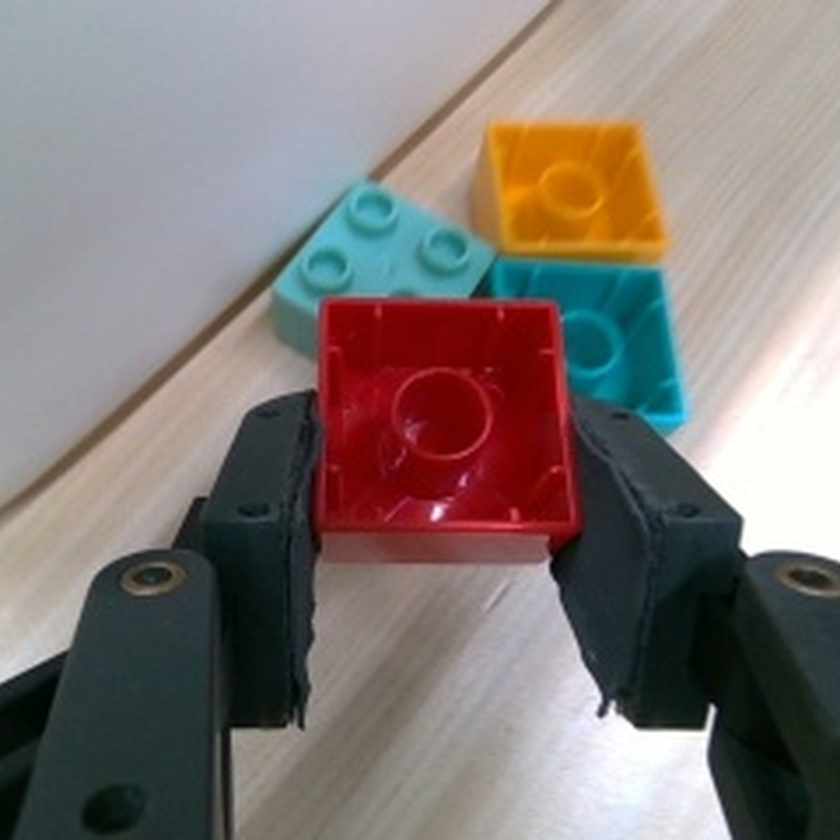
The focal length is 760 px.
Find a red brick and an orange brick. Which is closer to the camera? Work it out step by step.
Red brick: pixel (439, 428), depth ~ 9.7 cm
Orange brick: pixel (572, 187), depth ~ 15.1 cm
Compare the depths: 9.7 < 15.1
Answer: red brick
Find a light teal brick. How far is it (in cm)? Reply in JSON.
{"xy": [376, 264], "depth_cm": 14.1}
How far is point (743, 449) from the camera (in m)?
0.151
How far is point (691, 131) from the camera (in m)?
0.185
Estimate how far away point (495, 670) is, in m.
0.131
